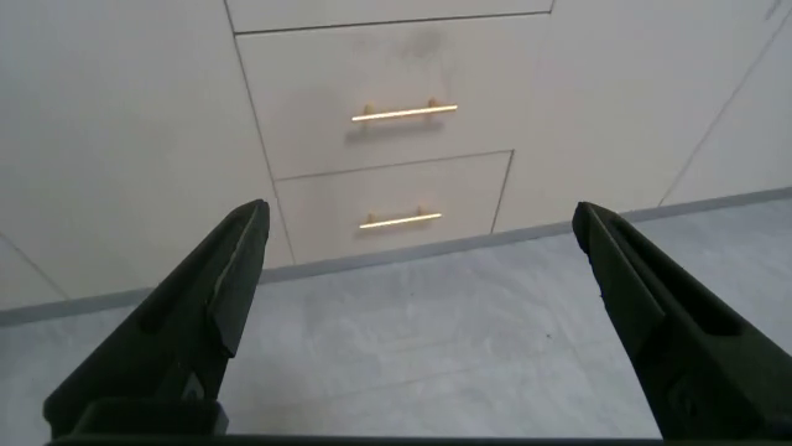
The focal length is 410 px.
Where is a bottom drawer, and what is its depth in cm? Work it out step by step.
Pixel: (396, 197)
Edges: (288, 222), (499, 191)
Size in the image = sqrt((499 - 288)^2 + (222 - 191)^2) = 213 px
Actual size ≈ 42.4 cm
Depth = focal length * actual size / size in the image = 410 * 42.4 / 213 = 81.6 cm
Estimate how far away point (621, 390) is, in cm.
72.5
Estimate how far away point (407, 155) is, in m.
0.699
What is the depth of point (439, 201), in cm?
80.7
